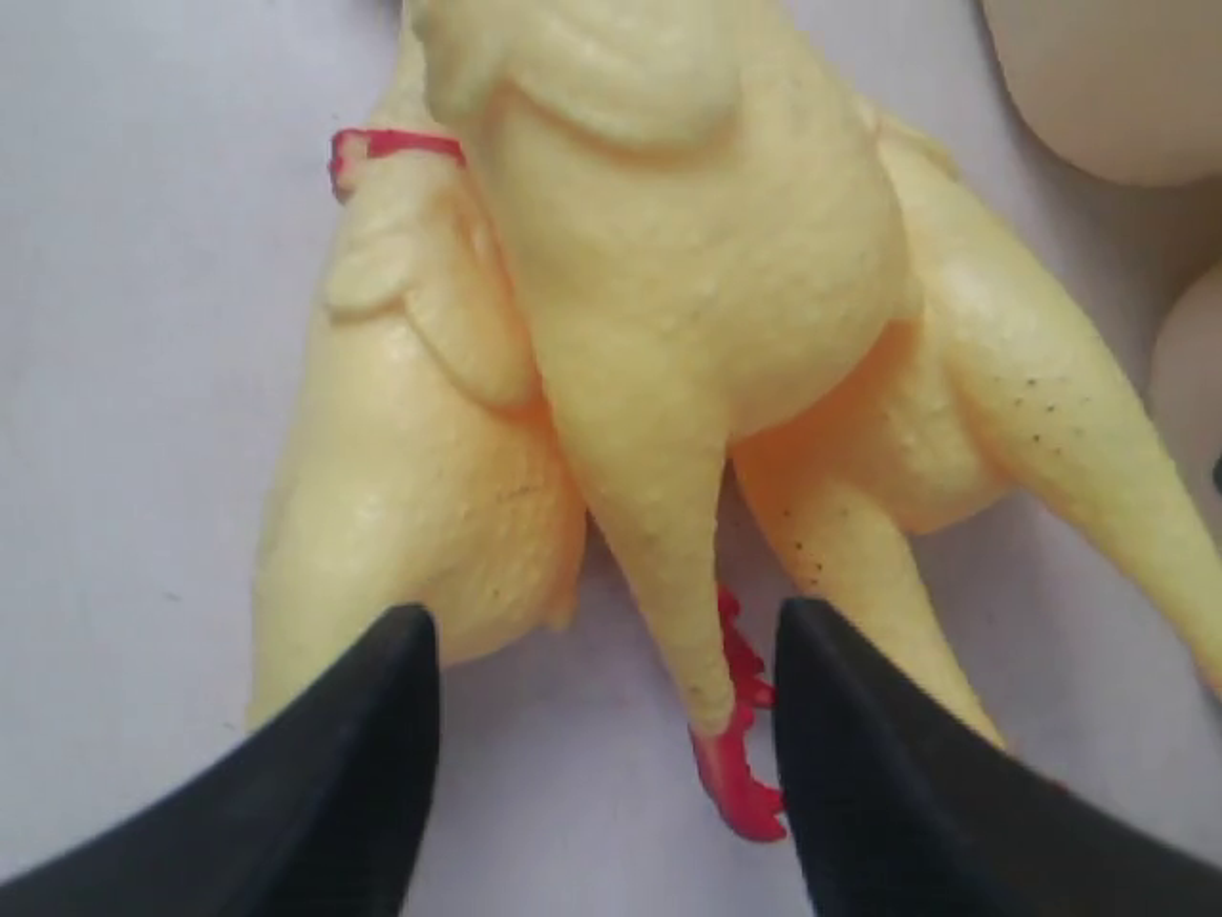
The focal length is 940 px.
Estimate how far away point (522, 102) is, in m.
0.15
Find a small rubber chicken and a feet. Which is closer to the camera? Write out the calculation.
Small rubber chicken: pixel (426, 488), depth: about 18.8 cm
Feet: pixel (745, 660), depth: about 26.9 cm
Compare the depths: 18.8 < 26.9
Answer: small rubber chicken
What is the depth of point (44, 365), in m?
0.27
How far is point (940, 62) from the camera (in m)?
0.29
